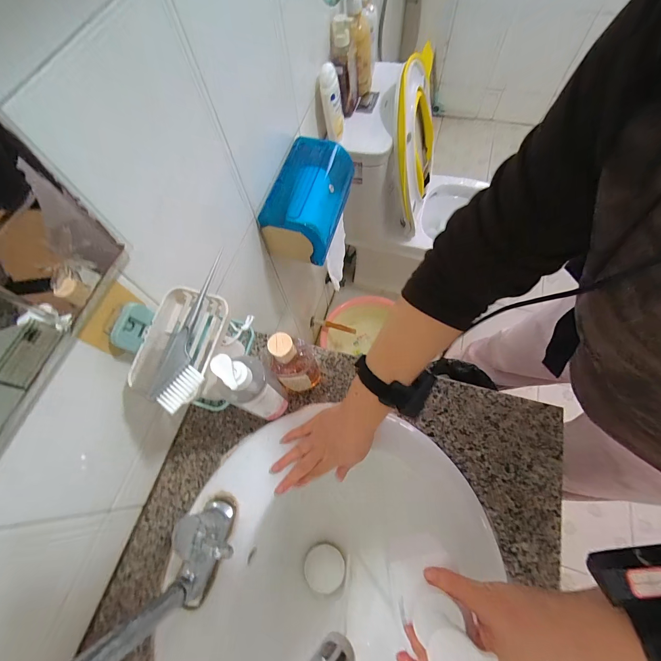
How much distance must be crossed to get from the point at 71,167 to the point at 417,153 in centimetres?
89.3

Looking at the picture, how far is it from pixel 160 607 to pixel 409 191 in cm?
111.6

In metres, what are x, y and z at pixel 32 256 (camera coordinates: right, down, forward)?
(-0.459, -0.114, 0.498)

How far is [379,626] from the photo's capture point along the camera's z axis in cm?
51.1

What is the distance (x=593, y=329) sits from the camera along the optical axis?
274 millimetres

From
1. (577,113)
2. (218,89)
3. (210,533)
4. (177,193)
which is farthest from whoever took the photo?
(218,89)

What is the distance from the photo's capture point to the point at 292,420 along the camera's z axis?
1.690 ft

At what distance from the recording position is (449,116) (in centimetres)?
187.3

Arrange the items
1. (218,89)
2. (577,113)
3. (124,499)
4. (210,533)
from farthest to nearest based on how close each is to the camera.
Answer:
(218,89), (124,499), (210,533), (577,113)

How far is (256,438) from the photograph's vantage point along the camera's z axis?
1.655 feet

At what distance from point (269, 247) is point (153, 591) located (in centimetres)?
59.3

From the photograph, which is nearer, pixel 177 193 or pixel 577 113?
pixel 577 113

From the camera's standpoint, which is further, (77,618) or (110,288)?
(77,618)

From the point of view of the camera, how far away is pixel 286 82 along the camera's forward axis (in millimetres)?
745

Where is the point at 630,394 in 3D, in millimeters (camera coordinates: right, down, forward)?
(250, 54, 269)

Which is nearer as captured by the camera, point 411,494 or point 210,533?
point 210,533

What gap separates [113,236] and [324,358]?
34.6cm

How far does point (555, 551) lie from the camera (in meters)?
0.429

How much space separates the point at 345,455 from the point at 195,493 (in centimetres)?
24.0

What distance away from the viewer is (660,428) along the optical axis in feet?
0.837

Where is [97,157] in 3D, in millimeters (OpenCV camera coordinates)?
(-325, -241, 451)

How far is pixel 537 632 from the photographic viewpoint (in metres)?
0.276

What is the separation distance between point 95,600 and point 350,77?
3.715ft
